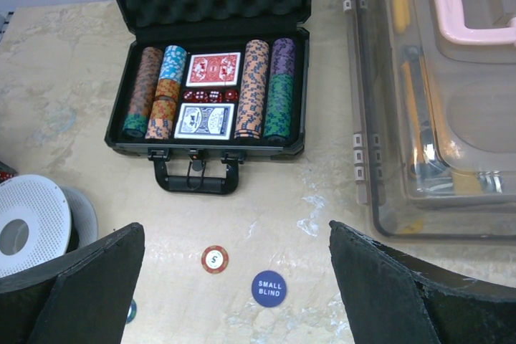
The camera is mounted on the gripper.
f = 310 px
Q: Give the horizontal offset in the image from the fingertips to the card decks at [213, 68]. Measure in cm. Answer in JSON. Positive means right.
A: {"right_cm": -4.1}
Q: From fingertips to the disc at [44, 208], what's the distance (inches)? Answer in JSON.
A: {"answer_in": 17.2}
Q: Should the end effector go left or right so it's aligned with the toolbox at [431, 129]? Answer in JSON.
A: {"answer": "right"}
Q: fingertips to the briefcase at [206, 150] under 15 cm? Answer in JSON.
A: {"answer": false}
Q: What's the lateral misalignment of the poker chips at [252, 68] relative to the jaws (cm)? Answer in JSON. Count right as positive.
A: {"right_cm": 2.4}
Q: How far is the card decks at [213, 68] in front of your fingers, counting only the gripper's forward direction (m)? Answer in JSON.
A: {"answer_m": 0.421}
